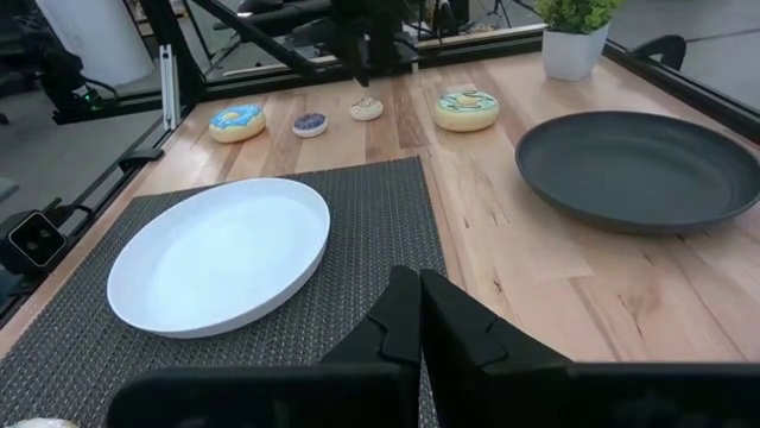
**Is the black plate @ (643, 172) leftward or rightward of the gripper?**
Right, as far as I can tell.

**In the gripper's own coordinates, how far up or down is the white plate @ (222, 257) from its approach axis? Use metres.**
It's 0.104 m down.

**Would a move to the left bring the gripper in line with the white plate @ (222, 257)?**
yes

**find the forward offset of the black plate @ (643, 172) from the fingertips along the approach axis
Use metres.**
That'd be 0.264 m.

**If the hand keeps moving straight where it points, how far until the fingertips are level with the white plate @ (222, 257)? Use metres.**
The white plate @ (222, 257) is 0.224 m ahead.

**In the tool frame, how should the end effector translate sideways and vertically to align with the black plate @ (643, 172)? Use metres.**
Go 0.238 m right and 0.034 m down.

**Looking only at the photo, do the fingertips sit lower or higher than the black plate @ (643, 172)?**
In the photo, the fingertips appear lower than the black plate @ (643, 172).

